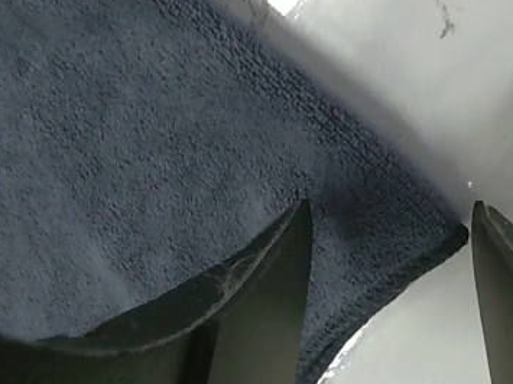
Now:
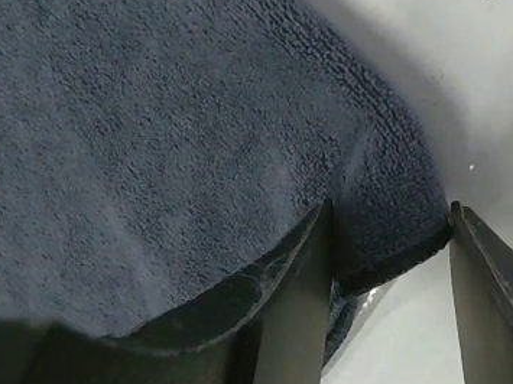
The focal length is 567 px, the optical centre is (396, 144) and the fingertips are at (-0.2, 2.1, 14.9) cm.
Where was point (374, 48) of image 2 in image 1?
[340, 86]
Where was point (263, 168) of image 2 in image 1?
[240, 204]
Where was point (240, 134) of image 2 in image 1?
[216, 173]
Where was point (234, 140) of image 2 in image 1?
[211, 179]
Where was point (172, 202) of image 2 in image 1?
[154, 241]
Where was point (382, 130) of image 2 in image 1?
[358, 161]
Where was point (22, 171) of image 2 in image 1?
[6, 216]
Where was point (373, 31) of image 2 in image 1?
[337, 70]
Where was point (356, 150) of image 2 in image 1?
[330, 183]
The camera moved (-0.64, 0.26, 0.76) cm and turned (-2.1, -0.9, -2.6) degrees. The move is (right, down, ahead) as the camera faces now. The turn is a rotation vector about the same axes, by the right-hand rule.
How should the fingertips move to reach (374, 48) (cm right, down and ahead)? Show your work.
Same point in image 1: (340, 86)
Lens distortion: small
Corrected for the turn = (340, 86) rotated by (2.1, 0.9, 2.6) degrees = (352, 63)
Shift in x = 352 − 374 = -22 px
Pixels from centre = 352 − 396 = -44 px
Depth = (focal length × move right − pixels from centre × move ahead) / shift = (567 × (-0.64) − (-44) × 0.76) / (-22) = (-362.88 − (-33.44)) / (-22) = -329.44 / (-22) = 15.0 cm
Right of the camera = (x − centre x) × depth / focal length = (374 − 396) × 15.0 / 567 = -0.6 cm
Down from the camera = (y − centre y) × depth / focal length = (48 − 144) × 15.0 / 567 = -2.5 cm
From the fingertips = (right, down, depth) − fingertips = (-0.6, -2.5, 15.0) − (-0.2, 2.1, 14.9) = (-0.4, -4.6, 0.1) cm
Between the fingers? no
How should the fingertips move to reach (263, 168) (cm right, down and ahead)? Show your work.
Same point in image 1: (240, 204)
Lens distortion: small
Corrected for the turn = (240, 204) rotated by (2.1, 0.9, 2.6) degrees = (248, 176)
Shift in x = 248 − 263 = -15 px
Pixels from centre = 248 − 396 = -148 px
Depth = (focal length × move right − pixels from centre × move ahead) / shift = (567 × (-0.64) − (-148) × 0.76) / (-15) = (-362.88 − (-112.48)) / (-15) = -250.4 / (-15) = 16.7 cm
Right of the camera = (x − centre x) × depth / focal length = (263 − 396) × 16.7 / 567 = -3.9 cm
Down from the camera = (y − centre y) × depth / focal length = (168 − 144) × 16.7 / 567 = 0.7 cm
From the fingertips = (right, down, depth) − fingertips = (-3.9, 0.7, 16.7) − (-0.2, 2.1, 14.9) = (-3.7, -1.4, 1.8) cm
Between the fingers? no
